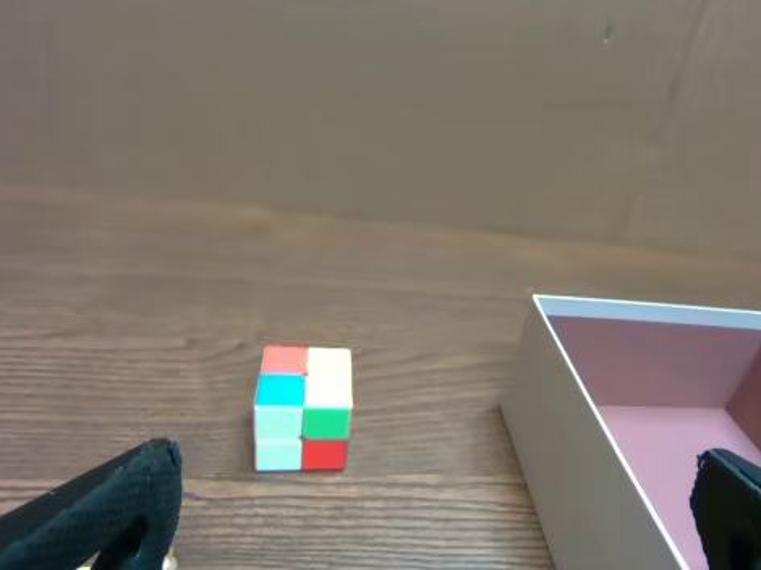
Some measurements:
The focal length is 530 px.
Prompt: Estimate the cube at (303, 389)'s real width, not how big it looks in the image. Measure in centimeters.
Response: 4.8 cm

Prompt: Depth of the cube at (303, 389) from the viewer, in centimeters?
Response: 27.9 cm

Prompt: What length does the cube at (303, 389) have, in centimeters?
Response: 6.7 cm

